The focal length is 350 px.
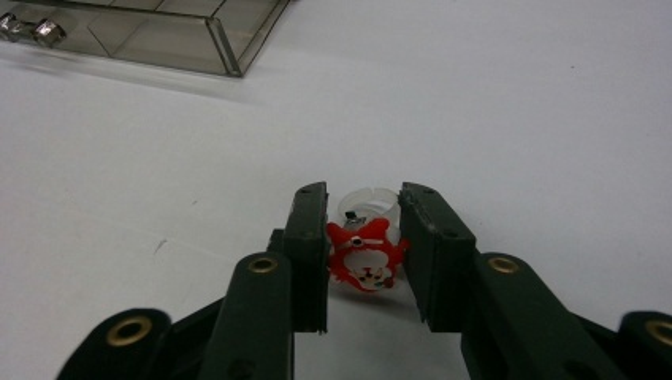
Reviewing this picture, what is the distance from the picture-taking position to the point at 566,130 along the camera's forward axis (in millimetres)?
134

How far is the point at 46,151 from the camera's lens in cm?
14.9

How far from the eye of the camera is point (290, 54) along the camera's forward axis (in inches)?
6.83

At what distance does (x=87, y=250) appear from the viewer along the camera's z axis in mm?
120

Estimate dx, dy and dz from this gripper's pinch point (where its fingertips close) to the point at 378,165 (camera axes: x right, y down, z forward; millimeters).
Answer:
(7, -16, 19)

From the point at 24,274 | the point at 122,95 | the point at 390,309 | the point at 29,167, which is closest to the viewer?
the point at 390,309

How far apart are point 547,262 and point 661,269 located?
32 mm

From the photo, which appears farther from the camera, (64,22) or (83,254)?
(64,22)

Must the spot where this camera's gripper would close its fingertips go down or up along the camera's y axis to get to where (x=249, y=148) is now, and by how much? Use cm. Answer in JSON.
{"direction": "up", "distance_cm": 2.4}

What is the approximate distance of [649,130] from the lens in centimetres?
13.1

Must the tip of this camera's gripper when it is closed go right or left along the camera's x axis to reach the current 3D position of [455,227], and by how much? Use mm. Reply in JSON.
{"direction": "right", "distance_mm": 17}

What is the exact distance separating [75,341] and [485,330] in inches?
4.54

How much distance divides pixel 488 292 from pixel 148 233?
0.368ft

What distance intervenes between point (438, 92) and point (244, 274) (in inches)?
4.78

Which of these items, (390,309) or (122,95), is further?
(122,95)

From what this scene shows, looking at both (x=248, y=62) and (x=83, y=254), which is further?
(x=248, y=62)

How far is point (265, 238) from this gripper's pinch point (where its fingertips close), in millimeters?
35

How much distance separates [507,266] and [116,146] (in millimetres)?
155

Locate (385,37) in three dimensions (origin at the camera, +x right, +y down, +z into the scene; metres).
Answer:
(0.026, -0.078, 0.175)

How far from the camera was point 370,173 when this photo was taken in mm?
129

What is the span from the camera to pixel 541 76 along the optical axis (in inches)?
5.97

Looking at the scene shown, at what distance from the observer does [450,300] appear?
73mm

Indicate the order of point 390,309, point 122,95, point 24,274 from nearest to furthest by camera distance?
point 390,309, point 24,274, point 122,95

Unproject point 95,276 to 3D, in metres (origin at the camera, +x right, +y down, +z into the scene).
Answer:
(-0.080, 0.029, 0.115)

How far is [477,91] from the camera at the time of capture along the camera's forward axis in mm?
150

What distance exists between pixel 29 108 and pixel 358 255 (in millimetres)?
182

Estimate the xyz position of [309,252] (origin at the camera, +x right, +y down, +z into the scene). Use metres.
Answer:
(-0.005, 0.013, 0.071)
